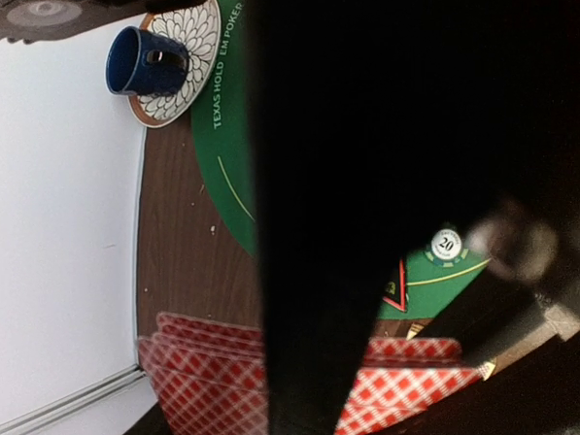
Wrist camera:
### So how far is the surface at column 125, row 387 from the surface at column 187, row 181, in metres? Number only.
0.485

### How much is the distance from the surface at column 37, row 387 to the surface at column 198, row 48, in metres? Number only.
0.632

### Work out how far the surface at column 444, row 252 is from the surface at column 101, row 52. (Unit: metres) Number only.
0.509

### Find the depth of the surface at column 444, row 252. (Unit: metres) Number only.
0.264

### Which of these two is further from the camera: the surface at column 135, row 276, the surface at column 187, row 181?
surface at column 135, row 276

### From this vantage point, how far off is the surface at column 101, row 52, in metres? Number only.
0.385

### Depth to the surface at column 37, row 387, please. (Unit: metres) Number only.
0.417

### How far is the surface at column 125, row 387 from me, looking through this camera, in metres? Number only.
0.574

